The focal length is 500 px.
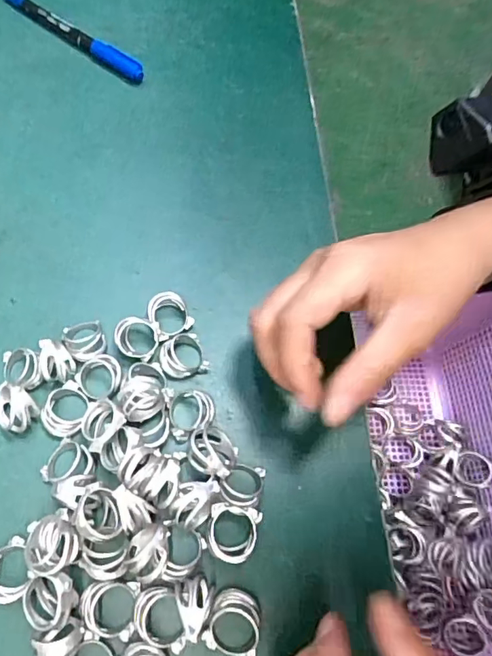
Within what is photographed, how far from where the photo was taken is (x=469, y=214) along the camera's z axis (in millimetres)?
264

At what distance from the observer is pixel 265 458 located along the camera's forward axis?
257 millimetres

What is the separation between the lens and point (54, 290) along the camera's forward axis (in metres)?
0.280

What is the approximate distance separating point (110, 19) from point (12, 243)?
0.654 ft

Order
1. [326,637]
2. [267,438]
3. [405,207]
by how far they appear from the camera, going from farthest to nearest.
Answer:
[405,207], [267,438], [326,637]

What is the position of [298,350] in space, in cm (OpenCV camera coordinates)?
(2.0, 0.9, 21.0)

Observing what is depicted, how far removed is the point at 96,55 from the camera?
0.342 m

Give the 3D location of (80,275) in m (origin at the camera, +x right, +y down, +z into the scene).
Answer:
(-0.098, -0.032, 0.285)

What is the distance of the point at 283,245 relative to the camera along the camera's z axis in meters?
0.307

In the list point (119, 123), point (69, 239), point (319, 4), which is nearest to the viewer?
point (69, 239)

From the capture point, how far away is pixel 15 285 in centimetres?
27.7

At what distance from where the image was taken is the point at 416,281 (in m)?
0.223

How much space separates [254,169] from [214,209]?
0.136ft

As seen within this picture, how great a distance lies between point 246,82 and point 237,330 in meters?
0.189

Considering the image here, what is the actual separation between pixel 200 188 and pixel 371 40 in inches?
56.14

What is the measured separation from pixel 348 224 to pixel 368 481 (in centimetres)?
97.2

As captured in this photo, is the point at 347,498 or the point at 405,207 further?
the point at 405,207

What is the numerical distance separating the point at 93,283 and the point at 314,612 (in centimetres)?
20.0

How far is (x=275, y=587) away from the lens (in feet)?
0.784

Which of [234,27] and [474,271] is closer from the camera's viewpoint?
[474,271]

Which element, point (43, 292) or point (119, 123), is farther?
point (119, 123)

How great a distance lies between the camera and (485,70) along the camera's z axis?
58.81 inches

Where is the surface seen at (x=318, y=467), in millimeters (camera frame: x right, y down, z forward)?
(34, 68, 259)
